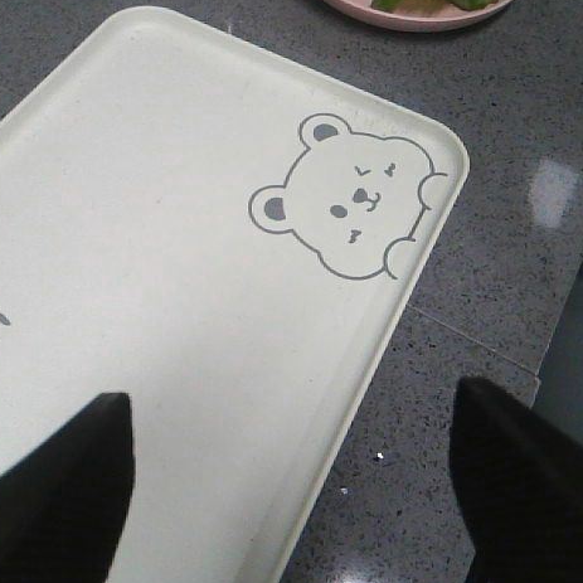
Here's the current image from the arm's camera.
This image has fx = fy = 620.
If this image were projected onto a see-through screen, is the tray at (195, 227) on the left or right for viewers on the projector's side?
Answer:
Left
To move the tray at (195, 227) toward the middle of the image, do I slide it right or left?
Answer:
Right
